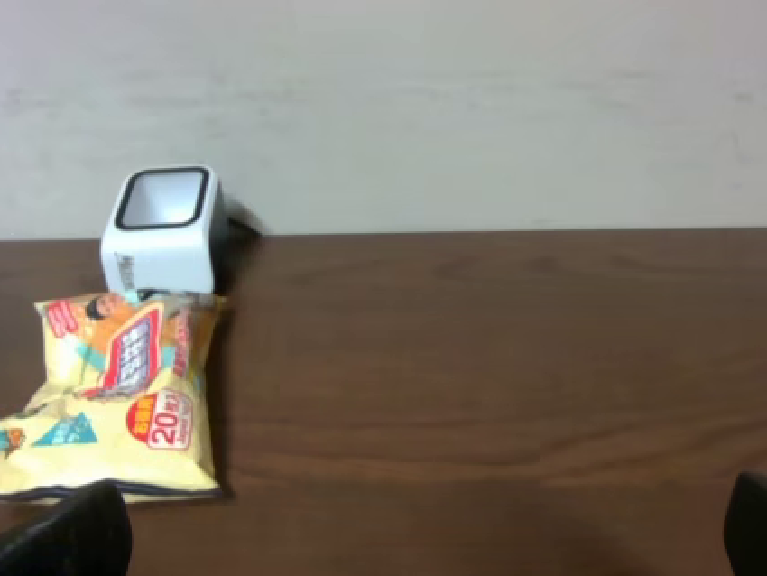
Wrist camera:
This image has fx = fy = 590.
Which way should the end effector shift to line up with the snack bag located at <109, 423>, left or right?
Left for the snack bag located at <109, 423>.
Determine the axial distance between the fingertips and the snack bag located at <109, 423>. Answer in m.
Something like 0.178 m.
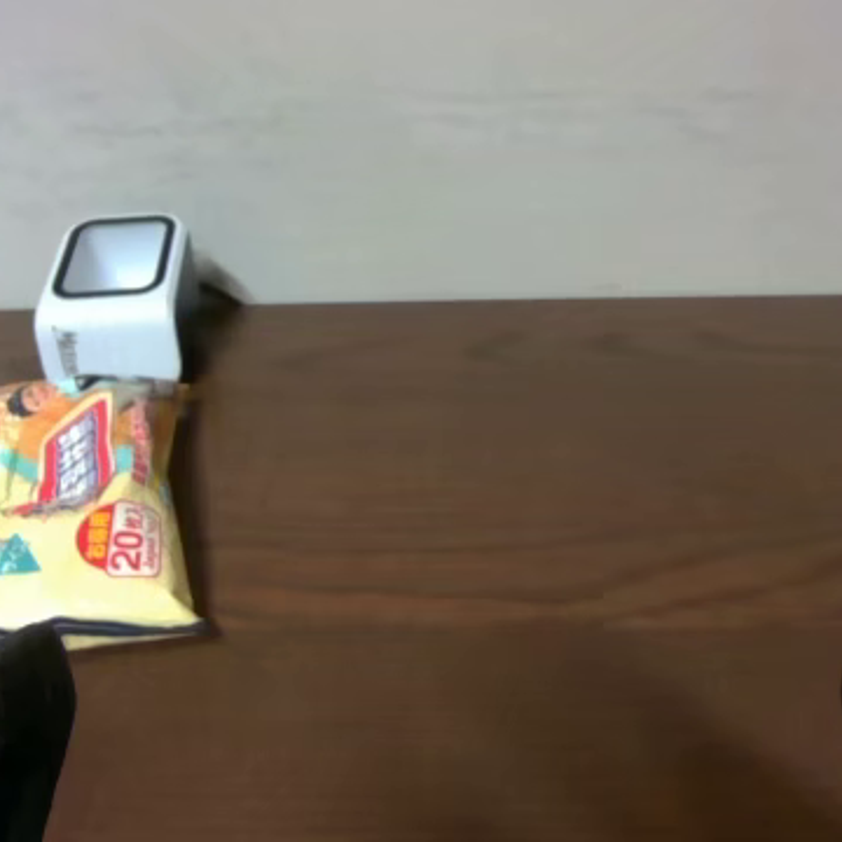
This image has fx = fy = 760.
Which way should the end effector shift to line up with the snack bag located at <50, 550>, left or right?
Left for the snack bag located at <50, 550>.
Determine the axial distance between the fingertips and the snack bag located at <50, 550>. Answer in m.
Something like 0.177 m.
